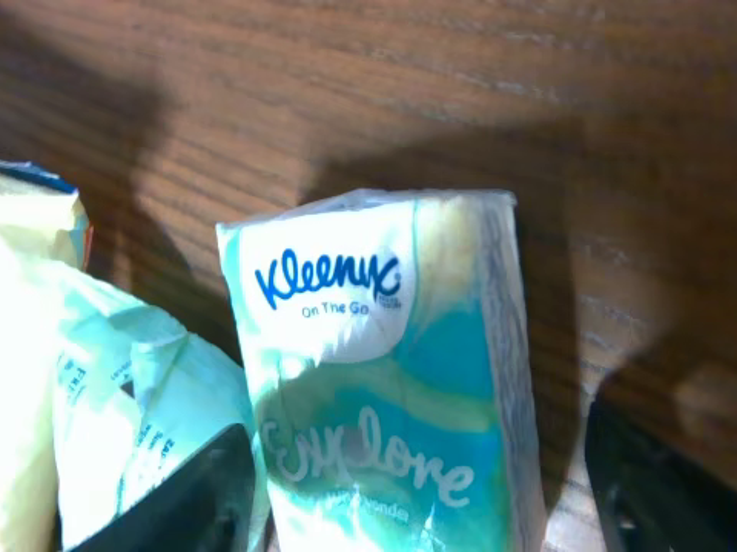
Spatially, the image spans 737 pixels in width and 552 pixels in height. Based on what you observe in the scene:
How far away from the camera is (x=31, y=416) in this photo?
149mm

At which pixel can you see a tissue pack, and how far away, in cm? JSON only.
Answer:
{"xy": [393, 368], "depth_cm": 7.8}

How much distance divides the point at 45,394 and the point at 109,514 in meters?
0.05

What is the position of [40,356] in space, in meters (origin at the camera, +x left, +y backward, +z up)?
(0.088, -0.140, -0.022)

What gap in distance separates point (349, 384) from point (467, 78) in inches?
2.35

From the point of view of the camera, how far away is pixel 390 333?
0.08 metres

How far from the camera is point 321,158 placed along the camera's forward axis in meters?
0.11

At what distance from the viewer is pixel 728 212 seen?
0.250 feet

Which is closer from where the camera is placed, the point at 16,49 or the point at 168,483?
the point at 168,483

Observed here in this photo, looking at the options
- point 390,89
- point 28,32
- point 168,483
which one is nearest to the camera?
point 168,483

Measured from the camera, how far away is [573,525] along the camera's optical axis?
10.2cm

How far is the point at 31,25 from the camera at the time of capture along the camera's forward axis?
0.488 ft

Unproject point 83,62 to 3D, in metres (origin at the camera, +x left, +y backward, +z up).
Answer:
(0.078, -0.142, 0.059)

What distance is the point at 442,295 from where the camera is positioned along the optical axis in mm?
72

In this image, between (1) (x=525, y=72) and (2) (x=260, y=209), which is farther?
(2) (x=260, y=209)

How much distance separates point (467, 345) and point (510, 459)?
0.02 meters

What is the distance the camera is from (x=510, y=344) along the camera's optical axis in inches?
3.23

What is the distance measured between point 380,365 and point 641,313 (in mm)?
48
